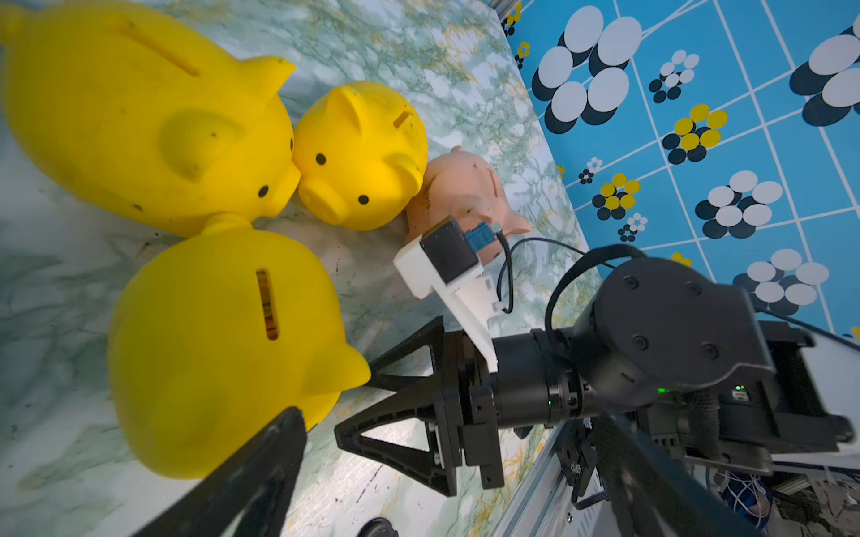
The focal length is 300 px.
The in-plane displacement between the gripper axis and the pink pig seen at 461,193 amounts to 1.6 cm to the right and 1.2 cm up.
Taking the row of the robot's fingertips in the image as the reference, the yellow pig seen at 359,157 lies above it.
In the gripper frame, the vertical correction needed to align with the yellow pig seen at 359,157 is 5.0 cm up.
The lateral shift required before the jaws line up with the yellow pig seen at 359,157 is 5.7 cm to the left.
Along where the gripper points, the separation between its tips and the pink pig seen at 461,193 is 19.8 cm.
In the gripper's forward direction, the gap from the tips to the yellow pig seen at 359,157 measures 14.6 cm.
